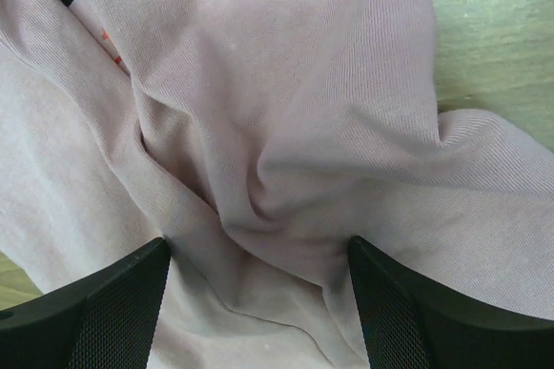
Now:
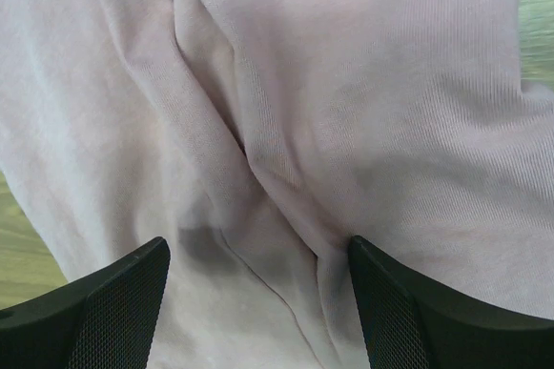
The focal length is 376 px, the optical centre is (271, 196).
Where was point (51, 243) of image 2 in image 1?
hidden
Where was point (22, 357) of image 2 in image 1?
on the gripper
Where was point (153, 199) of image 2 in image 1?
hidden
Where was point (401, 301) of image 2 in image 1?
on the gripper
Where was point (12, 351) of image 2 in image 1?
on the gripper
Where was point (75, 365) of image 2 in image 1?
on the gripper
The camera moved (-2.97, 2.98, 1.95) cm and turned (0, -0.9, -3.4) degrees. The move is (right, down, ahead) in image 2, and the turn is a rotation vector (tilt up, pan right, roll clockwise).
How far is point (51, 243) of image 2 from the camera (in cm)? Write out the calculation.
In image 1: hidden, so can't triangulate
Depth by eye ~ 18.4 cm
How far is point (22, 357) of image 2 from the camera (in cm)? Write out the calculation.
In image 1: it moves with the camera, so can't triangulate
Depth by eye ~ 6.4 cm
